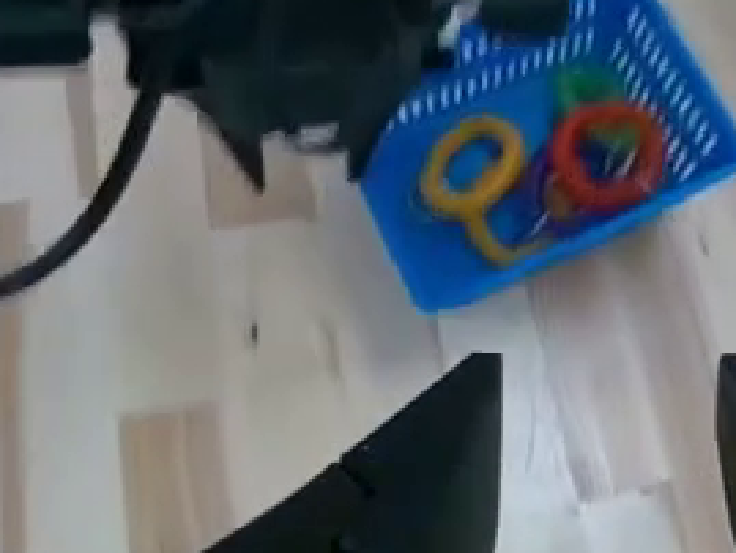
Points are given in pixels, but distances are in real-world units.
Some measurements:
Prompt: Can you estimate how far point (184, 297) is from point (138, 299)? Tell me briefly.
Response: Close to 1.9 centimeters.

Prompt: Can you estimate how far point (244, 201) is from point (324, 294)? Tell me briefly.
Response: Close to 5.7 centimeters.

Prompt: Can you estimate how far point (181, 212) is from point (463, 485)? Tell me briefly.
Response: Close to 35.0 centimeters.

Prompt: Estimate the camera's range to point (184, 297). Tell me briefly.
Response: I'd say 39.7 centimeters.

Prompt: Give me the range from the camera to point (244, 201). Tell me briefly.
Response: That's 41.4 centimeters.

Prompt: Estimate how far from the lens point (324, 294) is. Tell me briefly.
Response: I'd estimate 40.0 centimeters.

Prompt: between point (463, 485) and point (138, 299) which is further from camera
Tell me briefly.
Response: That would be point (138, 299).

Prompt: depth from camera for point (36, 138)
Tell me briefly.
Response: Roughly 42.0 centimeters from the viewpoint.

